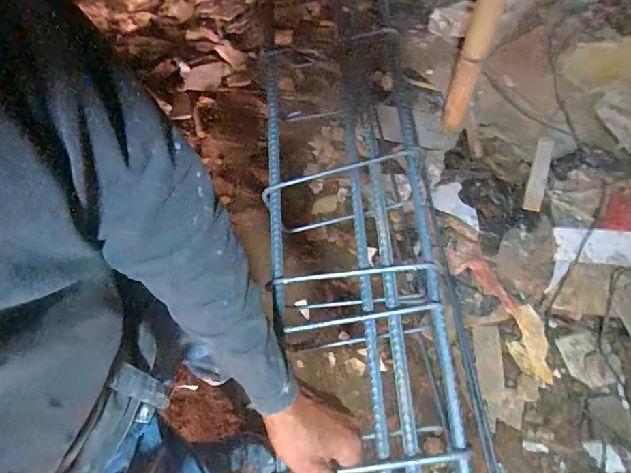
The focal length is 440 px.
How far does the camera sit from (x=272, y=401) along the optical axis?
1.404 ft

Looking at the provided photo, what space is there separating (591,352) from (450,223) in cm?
52.5

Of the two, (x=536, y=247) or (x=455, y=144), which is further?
(x=455, y=144)

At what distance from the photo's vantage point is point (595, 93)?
132.6 cm

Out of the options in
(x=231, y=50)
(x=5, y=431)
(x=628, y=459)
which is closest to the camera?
(x=5, y=431)

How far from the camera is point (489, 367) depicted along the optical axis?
1.210 metres

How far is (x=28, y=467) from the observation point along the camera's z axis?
278mm

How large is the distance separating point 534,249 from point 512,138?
14.80 inches

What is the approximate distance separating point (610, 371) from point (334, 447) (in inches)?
43.62

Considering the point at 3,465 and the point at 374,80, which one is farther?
the point at 374,80

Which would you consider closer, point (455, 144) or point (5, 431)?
point (5, 431)

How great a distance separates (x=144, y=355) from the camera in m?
0.416

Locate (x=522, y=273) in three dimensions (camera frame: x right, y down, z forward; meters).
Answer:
(0.594, 0.107, 1.253)

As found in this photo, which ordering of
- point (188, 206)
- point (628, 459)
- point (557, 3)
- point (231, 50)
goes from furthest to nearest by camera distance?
point (231, 50) → point (557, 3) → point (628, 459) → point (188, 206)

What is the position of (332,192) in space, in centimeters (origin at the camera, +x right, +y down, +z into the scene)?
(5.7, -15.0, 148.8)

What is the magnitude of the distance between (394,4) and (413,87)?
1.407 ft

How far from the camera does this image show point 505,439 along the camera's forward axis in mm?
1130

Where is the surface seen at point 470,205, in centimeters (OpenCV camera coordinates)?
(47.9, -9.6, 134.6)

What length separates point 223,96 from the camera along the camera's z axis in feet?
5.706

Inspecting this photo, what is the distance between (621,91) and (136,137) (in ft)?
4.997

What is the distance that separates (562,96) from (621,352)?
2.557 feet

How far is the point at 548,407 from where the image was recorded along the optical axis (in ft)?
3.833

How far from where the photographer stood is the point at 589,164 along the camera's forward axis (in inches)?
50.88
